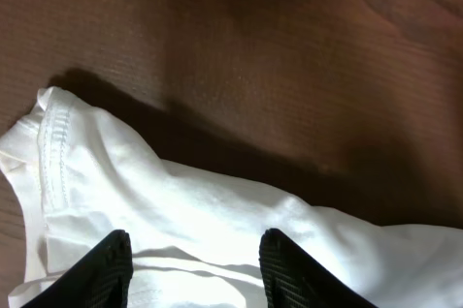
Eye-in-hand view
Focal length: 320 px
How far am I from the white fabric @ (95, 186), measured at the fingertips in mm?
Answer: Looks like 92 mm.
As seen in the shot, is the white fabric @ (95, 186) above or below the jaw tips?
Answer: The white fabric @ (95, 186) appears above the jaw tips in the shot.
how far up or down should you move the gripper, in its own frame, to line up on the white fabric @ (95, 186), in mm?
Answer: You'd move 28 mm down.
